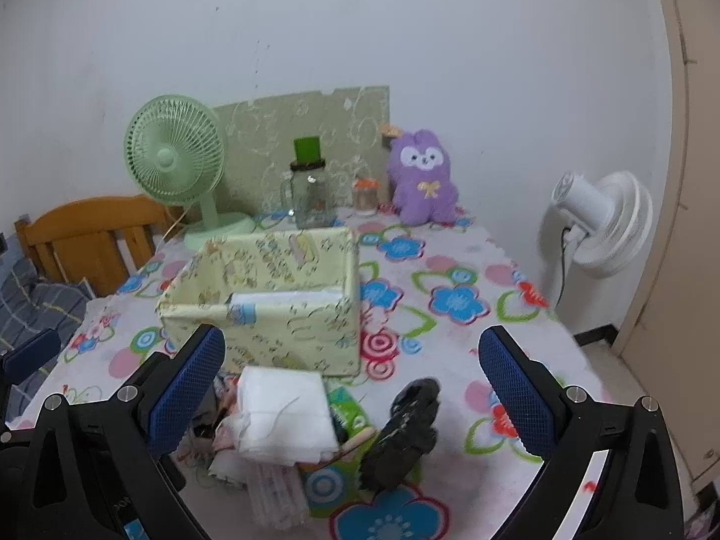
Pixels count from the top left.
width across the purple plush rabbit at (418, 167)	12 cm
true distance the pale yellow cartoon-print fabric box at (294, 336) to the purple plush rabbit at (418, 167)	45 cm
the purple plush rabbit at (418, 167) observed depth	60 cm
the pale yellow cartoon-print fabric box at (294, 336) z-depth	26 cm
